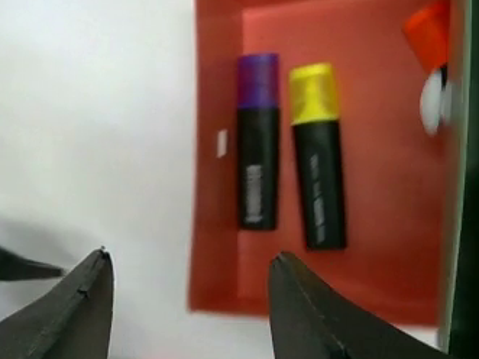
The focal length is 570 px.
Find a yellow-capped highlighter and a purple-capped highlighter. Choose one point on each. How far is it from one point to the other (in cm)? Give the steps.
Yellow-capped highlighter: pixel (316, 151), depth ≈ 31.8 cm
Purple-capped highlighter: pixel (256, 136), depth ≈ 33.3 cm
Gap across the image ≈ 3.3 cm
Depth gap = 33.3 - 31.8 = 1.5 cm
Total distance = sqrt(gap across the image^2 + depth gap^2) = sqrt(3.3^2 + 1.5^2) = 3.6 cm
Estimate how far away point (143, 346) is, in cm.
43.8
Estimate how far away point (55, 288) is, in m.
0.111
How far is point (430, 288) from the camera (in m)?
0.302
